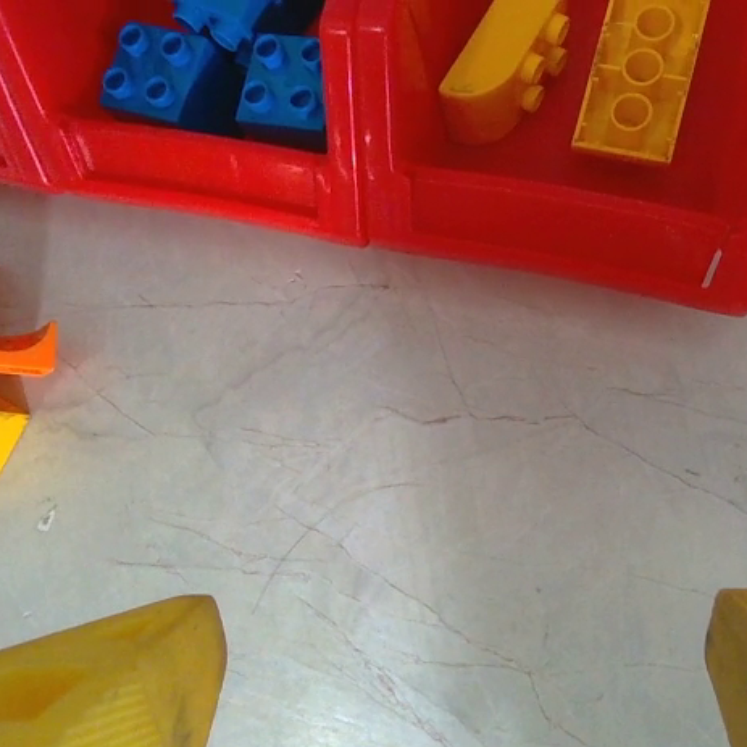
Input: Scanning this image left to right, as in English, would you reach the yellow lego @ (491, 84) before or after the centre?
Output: after
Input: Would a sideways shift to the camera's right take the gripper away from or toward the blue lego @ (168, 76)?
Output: away from
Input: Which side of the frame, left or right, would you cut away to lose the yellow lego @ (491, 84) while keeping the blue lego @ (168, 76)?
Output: right
